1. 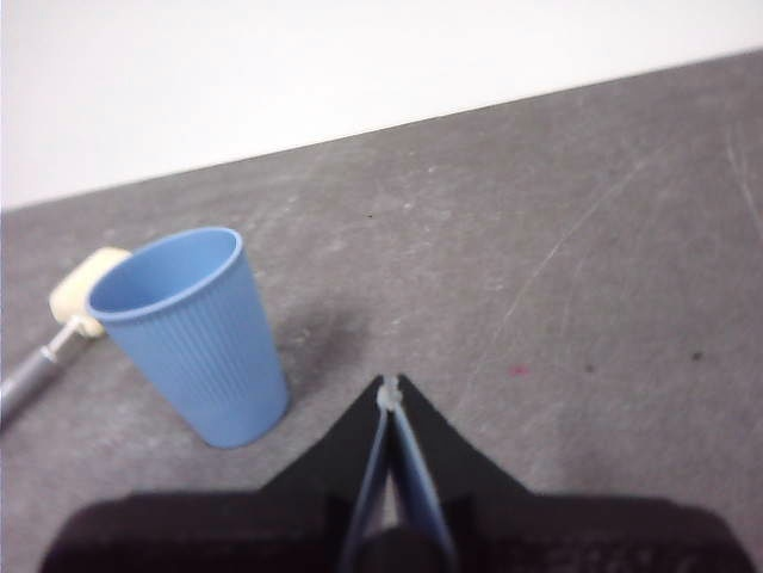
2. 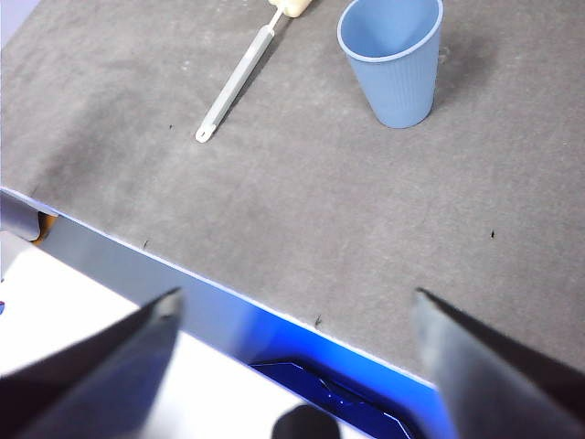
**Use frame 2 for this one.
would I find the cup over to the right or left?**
right

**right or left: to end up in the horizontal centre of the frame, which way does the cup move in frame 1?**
right

